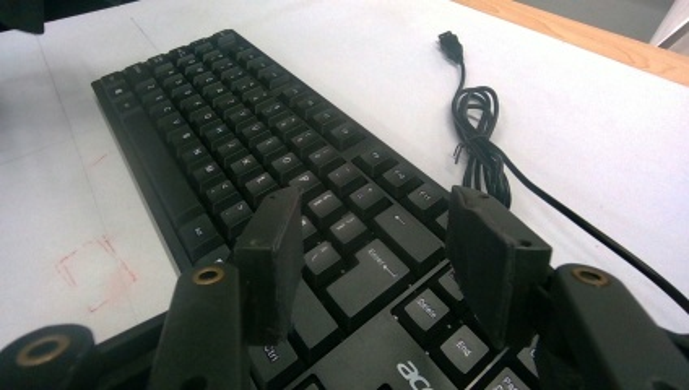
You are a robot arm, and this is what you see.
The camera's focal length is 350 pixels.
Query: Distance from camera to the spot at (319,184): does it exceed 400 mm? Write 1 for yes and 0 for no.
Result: 0
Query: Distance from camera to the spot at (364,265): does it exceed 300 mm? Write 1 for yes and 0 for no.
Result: 0
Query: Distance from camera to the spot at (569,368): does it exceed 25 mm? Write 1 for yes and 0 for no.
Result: 1
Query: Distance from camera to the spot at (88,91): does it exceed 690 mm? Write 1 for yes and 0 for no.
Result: 0
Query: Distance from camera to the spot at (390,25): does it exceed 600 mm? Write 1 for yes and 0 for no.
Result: 0
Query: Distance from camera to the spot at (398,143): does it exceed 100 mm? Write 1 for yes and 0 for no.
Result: 1
